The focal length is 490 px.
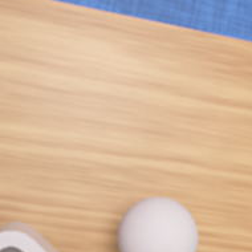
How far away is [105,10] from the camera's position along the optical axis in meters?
0.292

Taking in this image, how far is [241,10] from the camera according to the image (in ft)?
1.009

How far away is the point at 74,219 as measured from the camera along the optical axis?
0.898 ft

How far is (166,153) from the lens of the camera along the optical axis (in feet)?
0.942

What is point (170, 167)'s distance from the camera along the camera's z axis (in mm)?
287

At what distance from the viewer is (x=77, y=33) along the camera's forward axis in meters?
0.286

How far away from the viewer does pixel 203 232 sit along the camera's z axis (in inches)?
11.25
